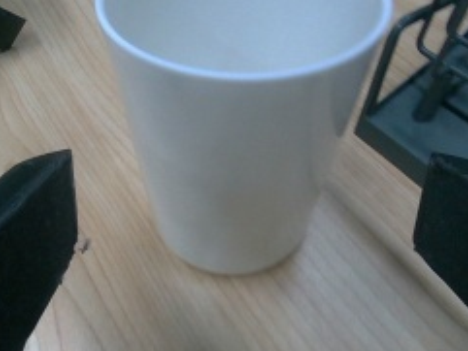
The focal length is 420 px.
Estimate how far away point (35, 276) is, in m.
0.075
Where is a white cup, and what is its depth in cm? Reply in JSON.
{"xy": [245, 8], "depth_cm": 14.4}
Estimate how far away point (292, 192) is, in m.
0.124
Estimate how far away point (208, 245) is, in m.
0.145
